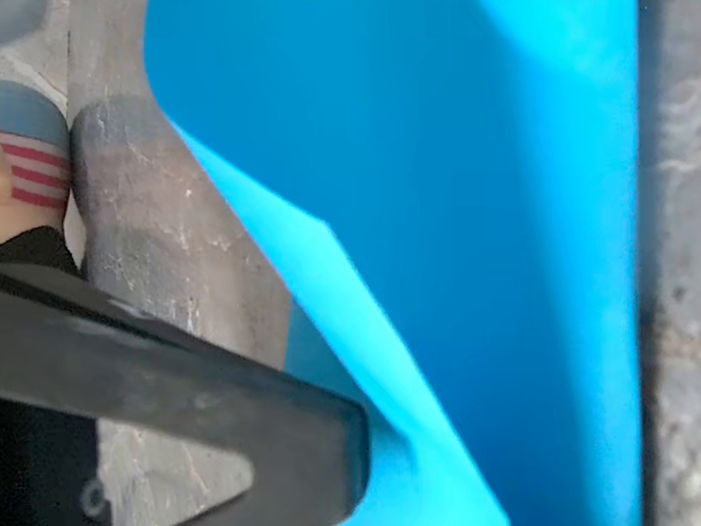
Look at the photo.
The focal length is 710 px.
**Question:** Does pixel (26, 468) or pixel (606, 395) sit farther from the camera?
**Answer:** Pixel (26, 468)

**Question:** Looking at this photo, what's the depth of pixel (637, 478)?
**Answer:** 2.9 in

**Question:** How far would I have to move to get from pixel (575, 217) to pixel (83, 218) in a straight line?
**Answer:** 16.5 in

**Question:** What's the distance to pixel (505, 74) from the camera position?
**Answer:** 3.4 in

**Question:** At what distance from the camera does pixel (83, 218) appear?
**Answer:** 18.1 in

